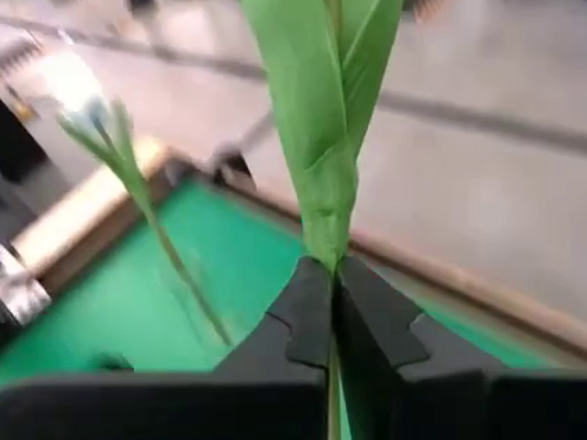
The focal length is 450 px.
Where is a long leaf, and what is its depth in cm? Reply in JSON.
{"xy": [283, 6], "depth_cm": 9.1}
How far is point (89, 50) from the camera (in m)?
3.745
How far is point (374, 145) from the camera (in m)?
1.963
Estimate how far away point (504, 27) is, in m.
2.276
